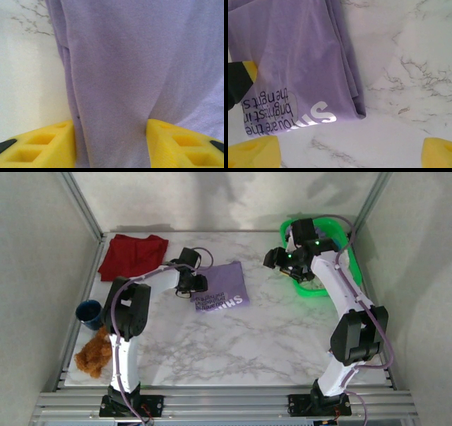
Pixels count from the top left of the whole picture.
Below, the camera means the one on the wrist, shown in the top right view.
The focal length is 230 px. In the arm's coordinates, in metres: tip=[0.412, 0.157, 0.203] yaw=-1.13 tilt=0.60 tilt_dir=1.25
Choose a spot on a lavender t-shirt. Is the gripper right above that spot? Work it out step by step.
Lavender t-shirt: pixel (297, 52)
Spot straight below the gripper: (425, 86)
Gap right in the picture ≈ -0.161 m
Gap up in the picture ≈ 0.039 m
Picture right, in the arm's axes = (cos(yaw), sin(yaw)) = (cos(-1.13), sin(-1.13)) = (0.427, -0.904)
Picture up, in the arm's axes = (-sin(yaw), cos(yaw)) = (0.904, 0.427)
Move = gap right · picture right + gap up · picture up = -0.161 · (0.427, -0.904) + 0.039 · (0.904, 0.427) = (-0.033, 0.162) m
Goal = tip + move = (0.412, 0.157) + (-0.033, 0.162) = (0.379, 0.319) m
Distance to move = √((-0.033)² + 0.162²) = 0.165 m
Lined up (within 0.02 m)? 0.165 ≥ 0.02, so no
